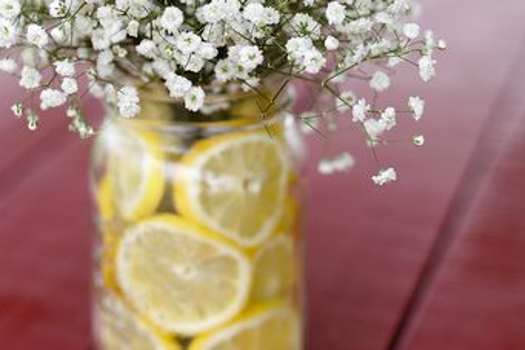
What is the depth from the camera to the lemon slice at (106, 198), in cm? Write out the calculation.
Edge pixels: (101, 179), (107, 221)
Real size across the line of sight: about 1.9 cm
Size in pixels = sqrt((107 - 101)^2 + (221 - 179)^2) = 42 px
Focal length: about 2410 px
Depth = focal length * real size / size in pixels = 2410 * 1.9 / 42 = 109.0 cm
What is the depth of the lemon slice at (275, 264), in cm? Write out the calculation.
Edge pixels: (278, 234), (275, 299)
Real size across the line of sight: about 2.8 cm
Size in pixels = sqrt((278 - 275)^2 + (299 - 234)^2) = 65 px
Depth = focal length * real size / size in pixels = 2410 * 2.8 / 65 = 103.8 cm
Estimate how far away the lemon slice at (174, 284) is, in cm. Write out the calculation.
Edge pixels: (115, 276), (252, 276)
Real size across the line of sight: about 5.9 cm
Size in pixels = 252 - 115 = 137 px
Depth = focal length * real size / size in pixels = 2410 * 5.9 / 137 = 103.8 cm
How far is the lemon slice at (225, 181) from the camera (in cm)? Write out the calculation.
Edge pixels: (173, 185), (290, 185)
Real size across the line of sight: about 4.9 cm
Size in pixels = 290 - 173 = 117 px
Depth = focal length * real size / size in pixels = 2410 * 4.9 / 117 = 100.9 cm
